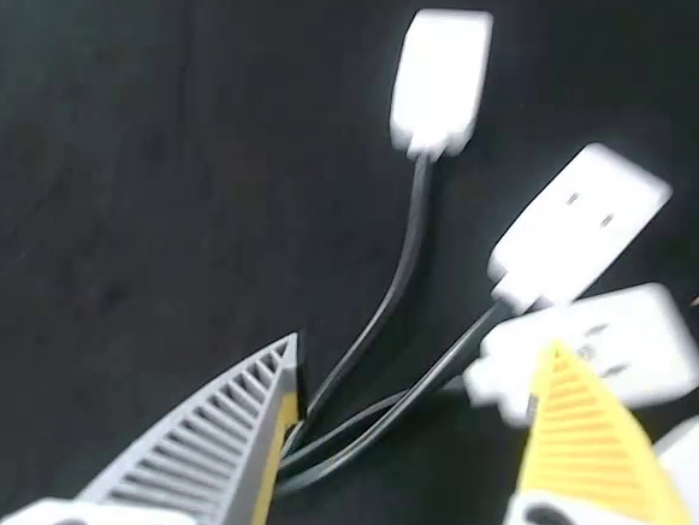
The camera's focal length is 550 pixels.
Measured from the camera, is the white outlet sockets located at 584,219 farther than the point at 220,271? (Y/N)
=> N.
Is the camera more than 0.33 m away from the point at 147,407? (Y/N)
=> N.
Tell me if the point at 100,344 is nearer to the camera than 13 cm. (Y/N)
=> N.
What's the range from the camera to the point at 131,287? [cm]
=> 20.4
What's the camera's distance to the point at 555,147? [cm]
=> 20.9
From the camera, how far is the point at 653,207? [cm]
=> 17.4
